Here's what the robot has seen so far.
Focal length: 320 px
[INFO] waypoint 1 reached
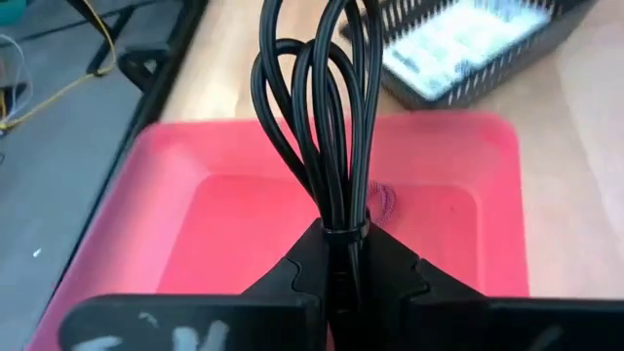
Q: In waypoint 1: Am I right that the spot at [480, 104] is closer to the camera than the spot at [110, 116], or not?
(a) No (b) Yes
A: (b) Yes
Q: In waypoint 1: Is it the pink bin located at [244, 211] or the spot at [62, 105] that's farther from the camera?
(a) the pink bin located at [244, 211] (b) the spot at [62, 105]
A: (b) the spot at [62, 105]
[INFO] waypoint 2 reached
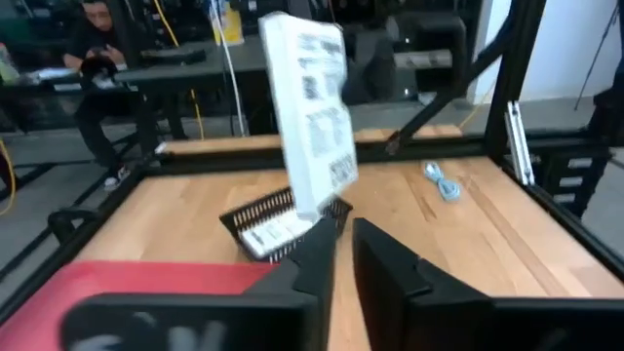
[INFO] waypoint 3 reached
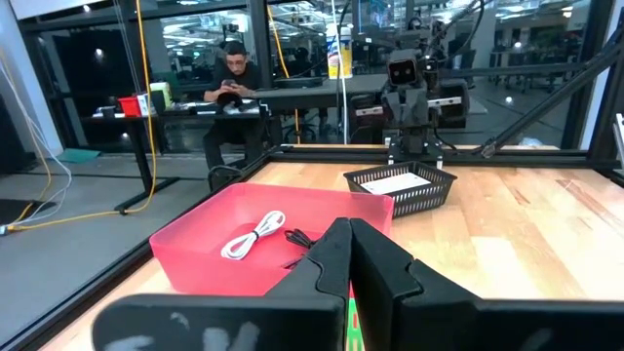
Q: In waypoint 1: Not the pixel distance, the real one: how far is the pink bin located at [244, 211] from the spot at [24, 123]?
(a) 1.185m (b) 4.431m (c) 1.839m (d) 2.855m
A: (d) 2.855m
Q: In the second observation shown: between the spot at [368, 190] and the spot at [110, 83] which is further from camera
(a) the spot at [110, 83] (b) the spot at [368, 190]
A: (a) the spot at [110, 83]
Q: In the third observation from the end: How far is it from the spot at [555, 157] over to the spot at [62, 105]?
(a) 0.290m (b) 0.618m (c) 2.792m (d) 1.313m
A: (c) 2.792m
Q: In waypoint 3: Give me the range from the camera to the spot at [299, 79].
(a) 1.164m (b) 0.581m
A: (a) 1.164m
